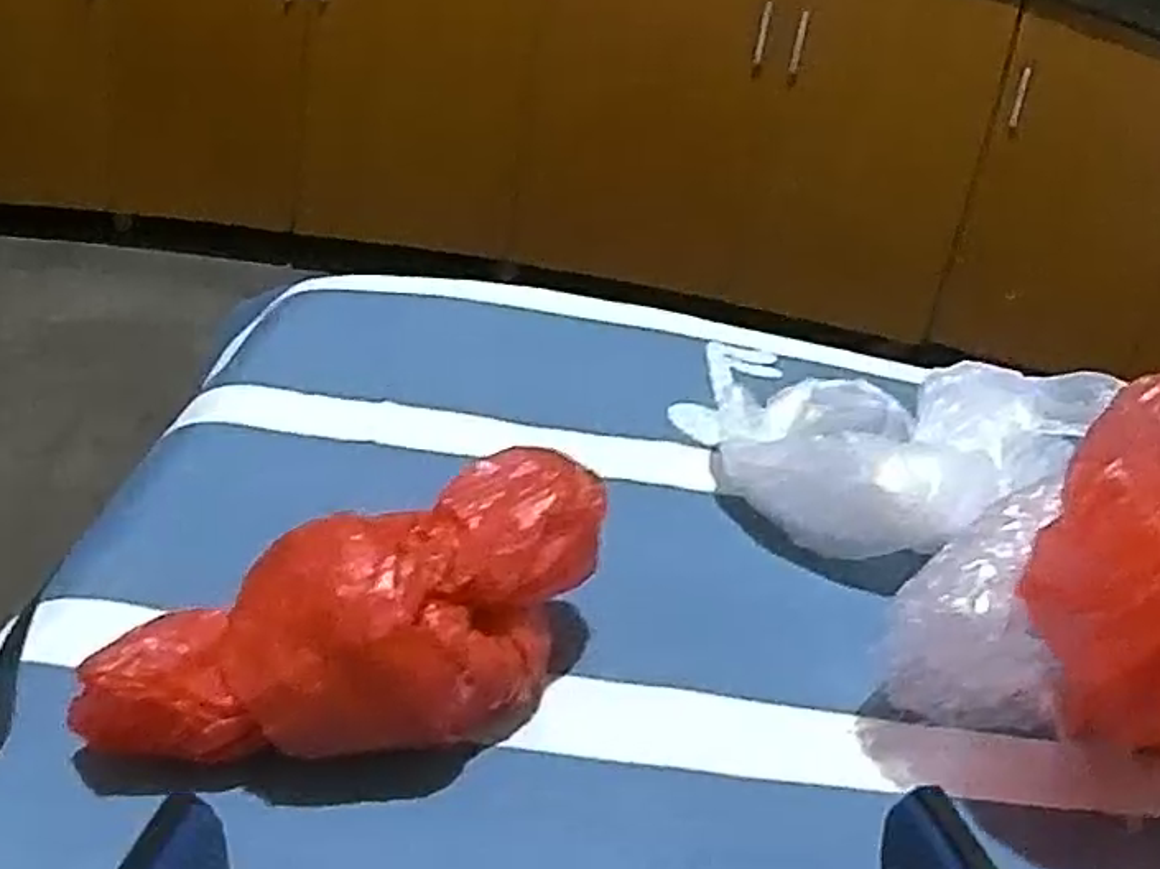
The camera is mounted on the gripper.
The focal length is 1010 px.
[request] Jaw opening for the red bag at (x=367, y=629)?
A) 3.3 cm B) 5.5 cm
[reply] B)
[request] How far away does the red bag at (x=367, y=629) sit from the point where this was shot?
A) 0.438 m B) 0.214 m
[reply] B)
